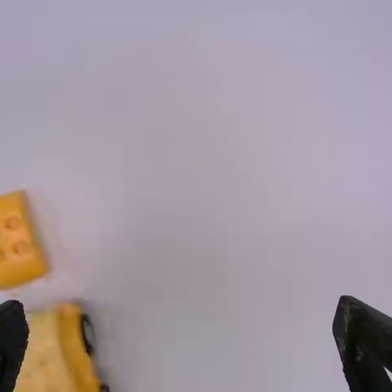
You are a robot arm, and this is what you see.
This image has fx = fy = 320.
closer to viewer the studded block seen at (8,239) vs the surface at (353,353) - The surface at (353,353).
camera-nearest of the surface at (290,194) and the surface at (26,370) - The surface at (26,370).
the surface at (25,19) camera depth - 8.9 inches.
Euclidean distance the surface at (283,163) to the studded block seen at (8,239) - 7.8 inches.
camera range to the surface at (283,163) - 9.8 inches.
